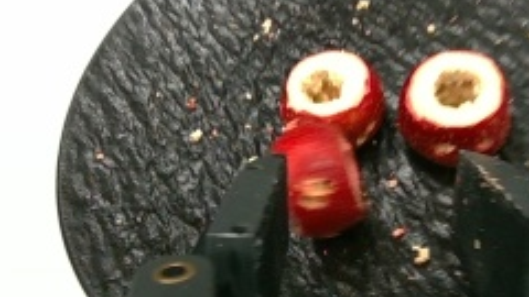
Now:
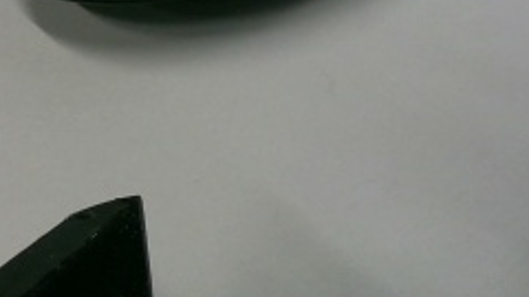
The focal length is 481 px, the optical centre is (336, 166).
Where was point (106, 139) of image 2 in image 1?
out of view
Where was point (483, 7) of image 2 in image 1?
out of view
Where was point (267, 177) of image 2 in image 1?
out of view
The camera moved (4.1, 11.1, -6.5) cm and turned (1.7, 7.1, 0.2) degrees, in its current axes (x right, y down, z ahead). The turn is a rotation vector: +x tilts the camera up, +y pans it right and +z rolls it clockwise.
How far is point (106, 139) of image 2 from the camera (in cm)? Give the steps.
Match in image 1: out of view, so can't triangulate
Estimated depth ≈ 15.7 cm
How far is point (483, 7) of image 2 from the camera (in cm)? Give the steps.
Match in image 1: out of view, so can't triangulate
Estimated depth ≈ 16.3 cm
